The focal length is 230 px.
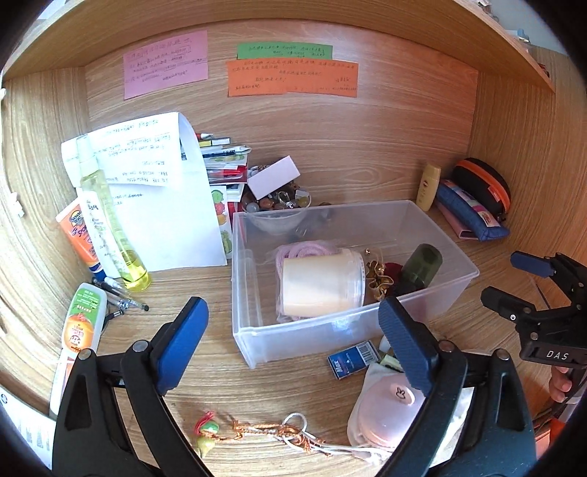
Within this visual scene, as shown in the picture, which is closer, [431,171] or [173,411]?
[173,411]

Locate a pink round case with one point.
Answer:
(385, 407)

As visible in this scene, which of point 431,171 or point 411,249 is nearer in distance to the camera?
point 411,249

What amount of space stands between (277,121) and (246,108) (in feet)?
0.175

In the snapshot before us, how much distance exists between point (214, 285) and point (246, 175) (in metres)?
0.146

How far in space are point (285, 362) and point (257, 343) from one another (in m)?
0.062

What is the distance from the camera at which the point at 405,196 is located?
1.498 feet

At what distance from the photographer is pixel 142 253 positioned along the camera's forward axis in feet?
0.883

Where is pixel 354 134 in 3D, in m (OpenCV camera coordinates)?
(0.106, -0.182, 0.358)

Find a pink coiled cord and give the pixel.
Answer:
[305,251]

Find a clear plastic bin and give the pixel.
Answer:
[257,341]

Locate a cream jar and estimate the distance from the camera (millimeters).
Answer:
(319,284), 176 millimeters

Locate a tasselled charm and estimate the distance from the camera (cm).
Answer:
(257, 429), 14.0 cm

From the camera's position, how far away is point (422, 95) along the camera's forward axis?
1.046ft

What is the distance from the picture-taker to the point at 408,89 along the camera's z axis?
31.2 cm

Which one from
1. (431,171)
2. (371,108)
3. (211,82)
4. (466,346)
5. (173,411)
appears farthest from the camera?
(431,171)

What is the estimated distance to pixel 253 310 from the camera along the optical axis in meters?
0.239

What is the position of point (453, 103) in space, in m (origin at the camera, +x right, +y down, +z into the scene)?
(0.341, -0.287, 0.328)

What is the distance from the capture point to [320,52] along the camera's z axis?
0.856 feet

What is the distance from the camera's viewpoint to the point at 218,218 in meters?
0.283

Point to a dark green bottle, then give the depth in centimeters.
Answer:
(420, 266), 23.4 centimeters

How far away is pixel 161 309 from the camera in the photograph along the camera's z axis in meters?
0.239

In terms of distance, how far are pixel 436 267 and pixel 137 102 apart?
1.621ft
